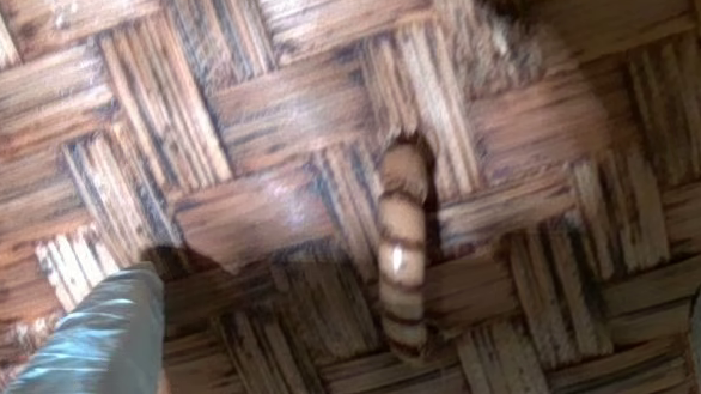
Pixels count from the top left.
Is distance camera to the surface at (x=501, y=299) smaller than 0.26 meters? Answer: yes
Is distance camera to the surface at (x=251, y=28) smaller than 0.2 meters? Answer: yes
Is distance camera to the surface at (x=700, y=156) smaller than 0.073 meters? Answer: no
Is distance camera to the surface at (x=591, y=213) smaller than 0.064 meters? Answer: no
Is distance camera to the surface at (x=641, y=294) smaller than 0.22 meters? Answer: yes
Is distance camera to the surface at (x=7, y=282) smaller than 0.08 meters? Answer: no
